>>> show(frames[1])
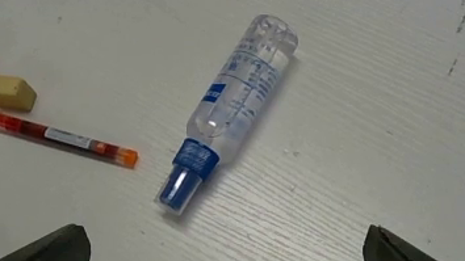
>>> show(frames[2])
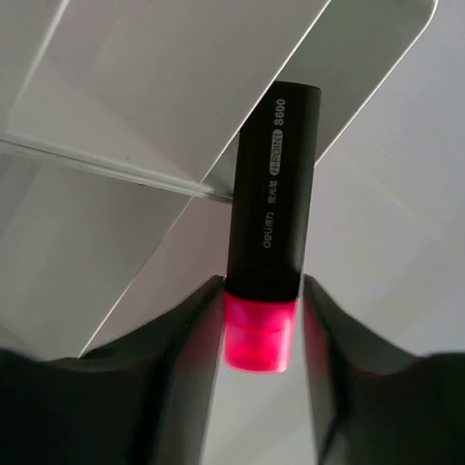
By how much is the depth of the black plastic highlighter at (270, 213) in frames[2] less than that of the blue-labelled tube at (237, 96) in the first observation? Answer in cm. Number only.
16.4
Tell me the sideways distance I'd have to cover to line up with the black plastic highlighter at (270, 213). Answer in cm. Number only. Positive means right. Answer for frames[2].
0.4
